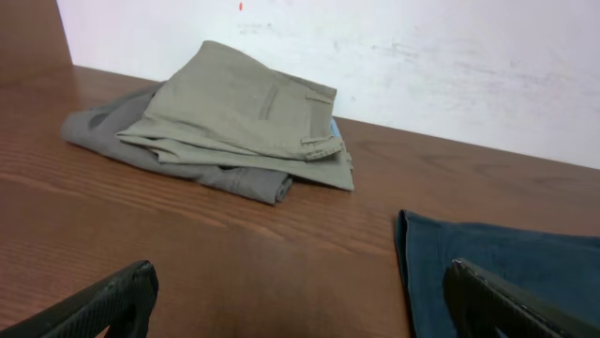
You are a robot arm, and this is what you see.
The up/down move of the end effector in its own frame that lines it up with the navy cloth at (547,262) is 169 millimeters down.
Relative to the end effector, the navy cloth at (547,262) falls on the right.
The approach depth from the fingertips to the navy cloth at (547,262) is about 187 millimeters.
